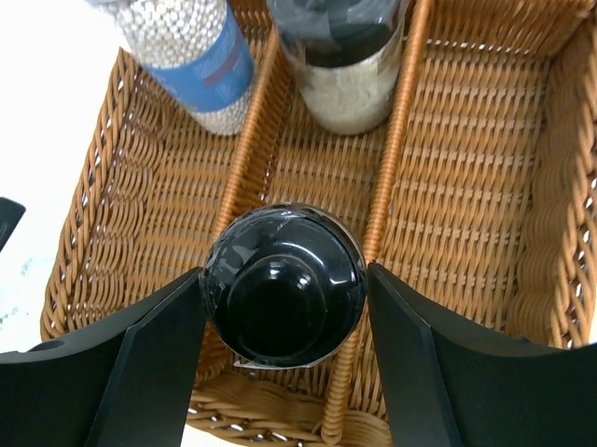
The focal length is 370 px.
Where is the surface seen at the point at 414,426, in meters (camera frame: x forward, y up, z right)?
(0.088, -0.049, 0.028)

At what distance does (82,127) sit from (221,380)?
0.809ft

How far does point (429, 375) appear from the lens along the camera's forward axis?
0.08 metres

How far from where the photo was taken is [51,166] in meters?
0.32

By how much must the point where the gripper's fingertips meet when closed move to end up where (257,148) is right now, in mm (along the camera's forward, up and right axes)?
(81, 68, -21)

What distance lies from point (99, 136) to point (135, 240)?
79 mm

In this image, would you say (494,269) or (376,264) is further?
(494,269)

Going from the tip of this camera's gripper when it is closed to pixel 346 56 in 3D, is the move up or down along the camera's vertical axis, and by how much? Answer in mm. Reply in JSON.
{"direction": "up", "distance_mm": 97}

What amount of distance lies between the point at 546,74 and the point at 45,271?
0.40m

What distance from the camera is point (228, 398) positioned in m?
0.21

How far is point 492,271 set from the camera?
226 millimetres

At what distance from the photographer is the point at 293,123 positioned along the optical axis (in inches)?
10.52

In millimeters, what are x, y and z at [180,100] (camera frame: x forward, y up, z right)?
(224, 78, -73)

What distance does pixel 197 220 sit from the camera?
0.893 ft

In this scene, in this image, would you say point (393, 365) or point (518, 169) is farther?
point (518, 169)

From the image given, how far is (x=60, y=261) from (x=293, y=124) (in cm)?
17.9

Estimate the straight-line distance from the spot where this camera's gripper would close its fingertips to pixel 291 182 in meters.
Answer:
0.12

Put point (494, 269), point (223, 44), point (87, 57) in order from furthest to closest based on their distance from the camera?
point (87, 57), point (494, 269), point (223, 44)

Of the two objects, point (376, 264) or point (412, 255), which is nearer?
point (376, 264)

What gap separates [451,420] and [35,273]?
34.5 cm

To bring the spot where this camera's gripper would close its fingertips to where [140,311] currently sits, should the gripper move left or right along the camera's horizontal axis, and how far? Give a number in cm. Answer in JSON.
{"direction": "left", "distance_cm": 3.7}

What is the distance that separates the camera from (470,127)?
242 mm

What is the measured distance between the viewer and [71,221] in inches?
9.08

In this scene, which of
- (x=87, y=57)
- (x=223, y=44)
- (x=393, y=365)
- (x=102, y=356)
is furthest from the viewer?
(x=87, y=57)

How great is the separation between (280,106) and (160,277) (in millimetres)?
150

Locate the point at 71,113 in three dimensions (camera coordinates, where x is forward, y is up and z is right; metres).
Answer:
(0.321, 0.101, -0.202)

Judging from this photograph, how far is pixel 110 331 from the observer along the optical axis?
0.08 metres
